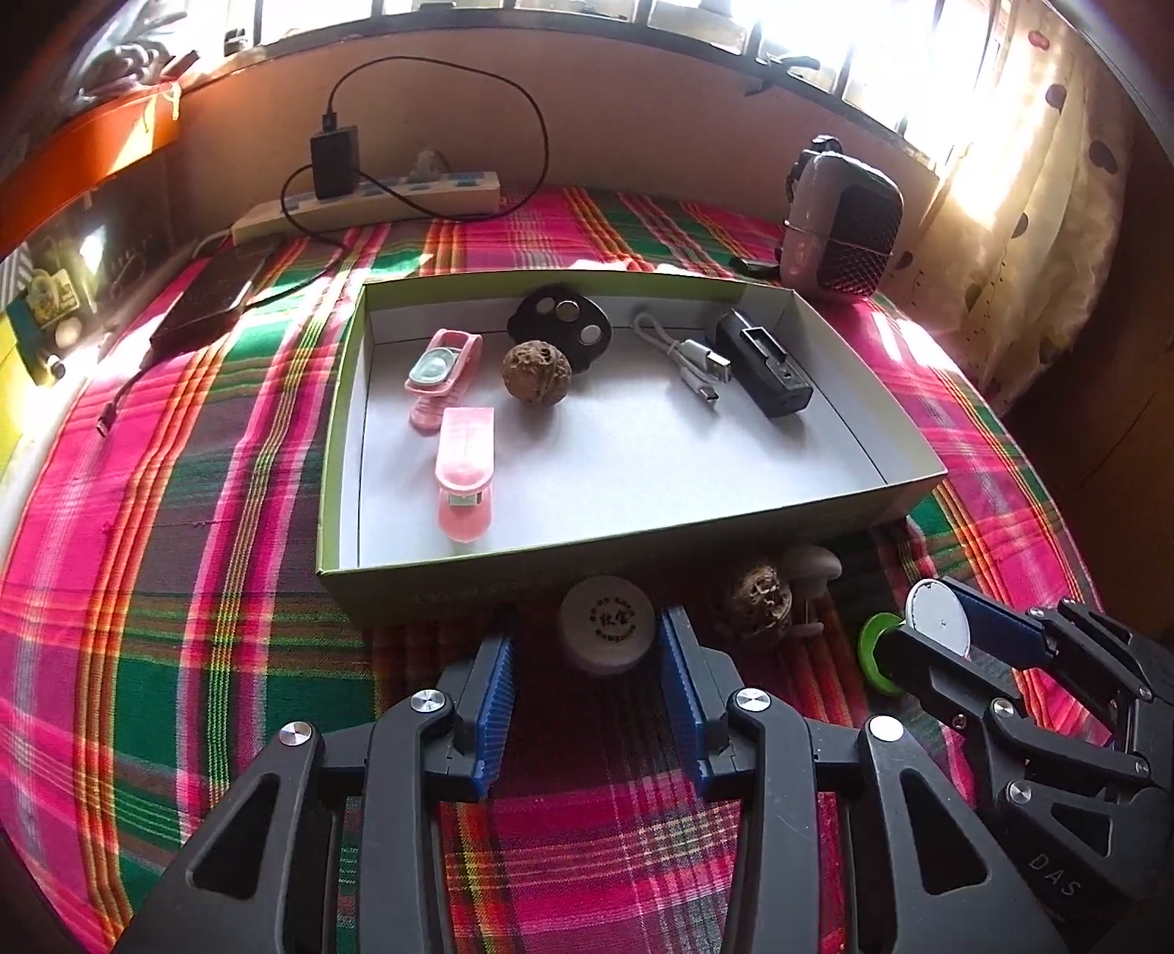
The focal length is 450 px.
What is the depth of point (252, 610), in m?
0.114
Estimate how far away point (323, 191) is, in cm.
28.0
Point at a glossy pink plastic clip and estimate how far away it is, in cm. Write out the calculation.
Position in the image: (467, 432)
Endpoints: (435, 474), (492, 474)
Apparent size = 492 - 435 = 57 px
Actual size ≈ 1.7 cm
Depth = focal length · actual size / apparent size = 450 · 1.7 / 57 = 13.4 cm
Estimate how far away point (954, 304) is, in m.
0.501
